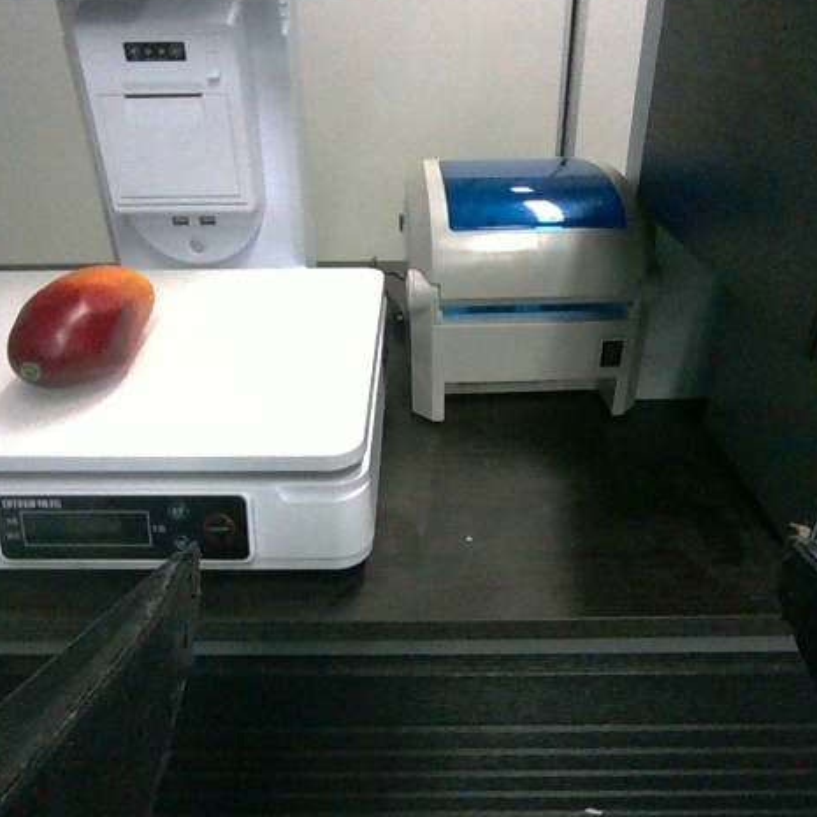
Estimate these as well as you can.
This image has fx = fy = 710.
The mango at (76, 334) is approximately 7 cm in width.
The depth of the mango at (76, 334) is 38 cm.
